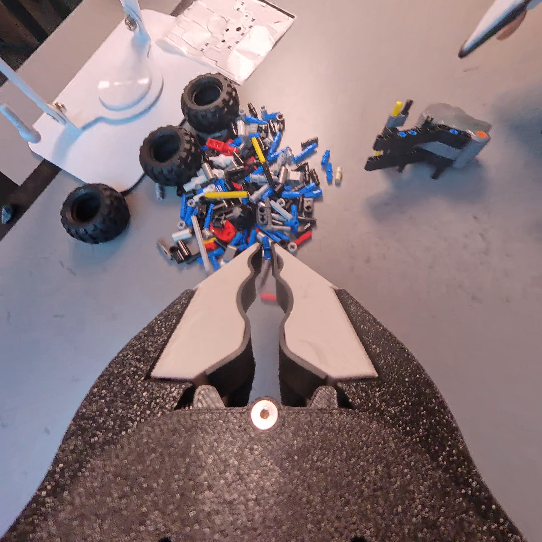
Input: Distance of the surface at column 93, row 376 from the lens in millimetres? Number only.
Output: 189
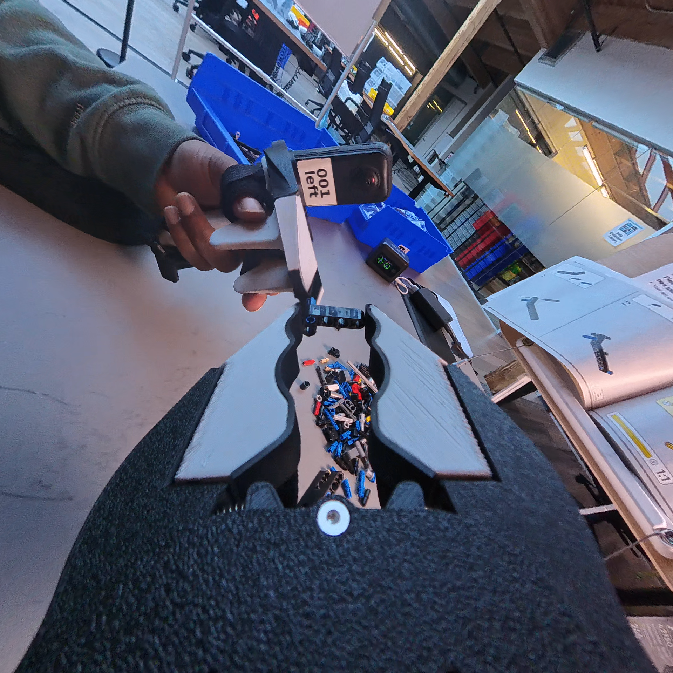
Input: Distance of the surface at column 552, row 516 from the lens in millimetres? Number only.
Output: 56
